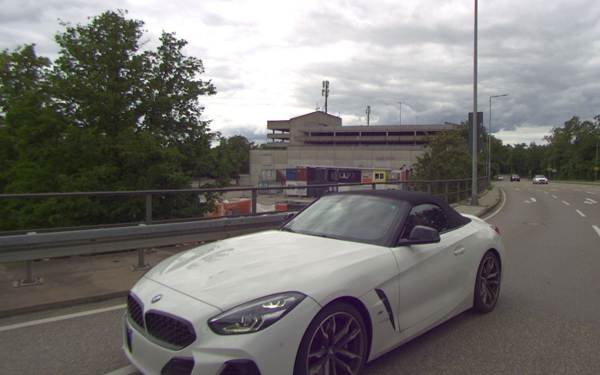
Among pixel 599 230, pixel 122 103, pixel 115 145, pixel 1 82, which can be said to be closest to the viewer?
pixel 599 230

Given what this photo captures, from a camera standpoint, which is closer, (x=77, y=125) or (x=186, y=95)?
(x=77, y=125)

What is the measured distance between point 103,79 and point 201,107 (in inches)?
165

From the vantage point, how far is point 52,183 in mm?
16254

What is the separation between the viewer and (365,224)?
16.7ft

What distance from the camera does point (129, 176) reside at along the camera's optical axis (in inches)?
669

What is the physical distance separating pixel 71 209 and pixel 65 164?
400 centimetres

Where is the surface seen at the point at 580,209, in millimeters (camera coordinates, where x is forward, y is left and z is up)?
(15835, -11194, -849)

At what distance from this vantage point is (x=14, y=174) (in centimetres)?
1810

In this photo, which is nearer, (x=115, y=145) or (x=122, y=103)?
(x=115, y=145)

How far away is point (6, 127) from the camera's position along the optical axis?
67.5 ft

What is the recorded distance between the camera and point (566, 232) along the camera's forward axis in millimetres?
9861

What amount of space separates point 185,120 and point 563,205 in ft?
60.0

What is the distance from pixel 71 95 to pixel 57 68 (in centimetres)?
102

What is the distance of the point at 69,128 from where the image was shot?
15346 millimetres

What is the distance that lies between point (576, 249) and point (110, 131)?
1695 centimetres

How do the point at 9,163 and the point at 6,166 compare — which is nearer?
the point at 9,163

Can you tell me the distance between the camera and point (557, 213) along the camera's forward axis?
14419 millimetres

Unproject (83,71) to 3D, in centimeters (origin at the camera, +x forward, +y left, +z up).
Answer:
(1768, 904, 471)

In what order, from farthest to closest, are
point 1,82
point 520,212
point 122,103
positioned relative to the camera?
1. point 1,82
2. point 122,103
3. point 520,212

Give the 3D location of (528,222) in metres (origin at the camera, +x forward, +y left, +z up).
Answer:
(11.55, -6.61, -0.99)

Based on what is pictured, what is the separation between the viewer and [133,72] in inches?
693

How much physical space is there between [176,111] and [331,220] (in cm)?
1805
